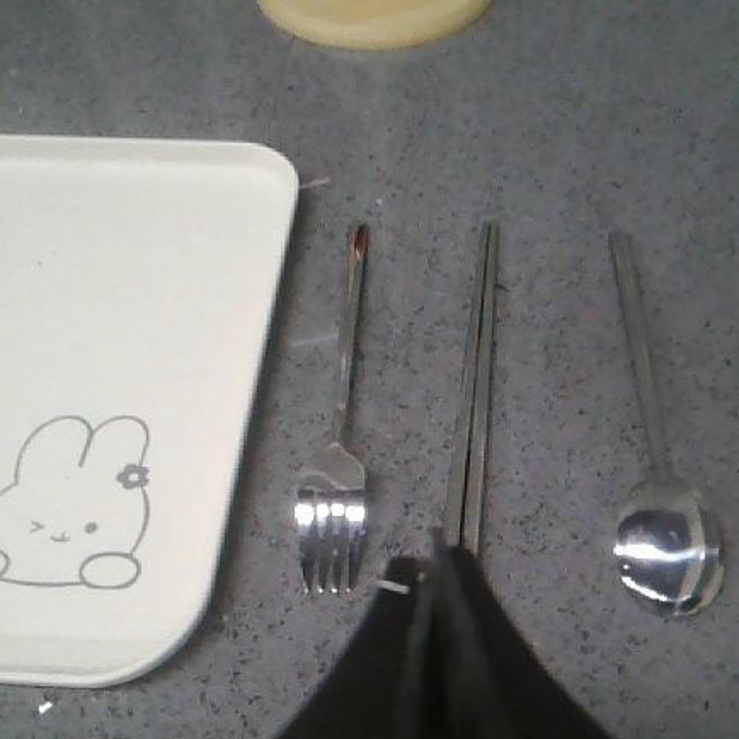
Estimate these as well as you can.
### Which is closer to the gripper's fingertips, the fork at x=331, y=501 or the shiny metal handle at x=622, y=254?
fork

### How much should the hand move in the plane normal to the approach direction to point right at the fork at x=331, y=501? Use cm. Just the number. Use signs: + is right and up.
[-3.6, -7.4]

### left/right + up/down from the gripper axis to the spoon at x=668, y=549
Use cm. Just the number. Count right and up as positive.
[8.2, -8.3]

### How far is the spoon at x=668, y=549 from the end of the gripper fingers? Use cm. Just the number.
19.5

